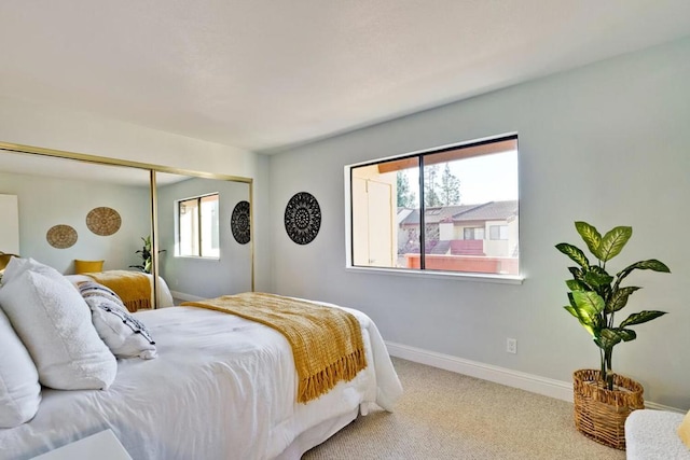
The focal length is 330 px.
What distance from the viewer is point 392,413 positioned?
2246 millimetres

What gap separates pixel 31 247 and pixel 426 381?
3.45 metres

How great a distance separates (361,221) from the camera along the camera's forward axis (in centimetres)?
393

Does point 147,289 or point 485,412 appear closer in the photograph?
point 485,412

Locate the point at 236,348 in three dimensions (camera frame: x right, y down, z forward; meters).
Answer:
(-0.53, 0.58, 1.62)

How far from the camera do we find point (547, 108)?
2.48m

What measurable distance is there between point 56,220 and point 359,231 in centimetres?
287

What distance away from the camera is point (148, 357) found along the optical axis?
4.87 feet

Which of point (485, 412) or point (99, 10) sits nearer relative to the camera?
point (99, 10)

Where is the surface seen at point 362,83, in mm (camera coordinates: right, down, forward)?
(133, -1099, 2496)

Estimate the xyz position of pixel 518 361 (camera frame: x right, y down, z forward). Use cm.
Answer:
(136, 103, 262)

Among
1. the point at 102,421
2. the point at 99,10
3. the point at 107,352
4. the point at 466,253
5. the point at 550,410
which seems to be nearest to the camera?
the point at 102,421

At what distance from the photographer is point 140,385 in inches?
50.3

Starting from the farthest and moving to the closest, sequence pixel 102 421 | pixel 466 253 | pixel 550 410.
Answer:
pixel 466 253
pixel 550 410
pixel 102 421

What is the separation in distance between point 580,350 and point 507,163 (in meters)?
1.52

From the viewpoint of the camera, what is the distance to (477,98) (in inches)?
111

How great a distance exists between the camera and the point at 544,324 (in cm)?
250

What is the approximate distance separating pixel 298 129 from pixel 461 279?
2.24 metres

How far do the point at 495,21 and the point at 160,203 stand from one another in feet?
11.0

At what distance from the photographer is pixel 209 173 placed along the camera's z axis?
3953 mm

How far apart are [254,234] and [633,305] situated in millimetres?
3823

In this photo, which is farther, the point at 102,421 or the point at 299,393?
the point at 299,393

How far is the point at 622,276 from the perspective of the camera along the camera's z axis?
1879mm
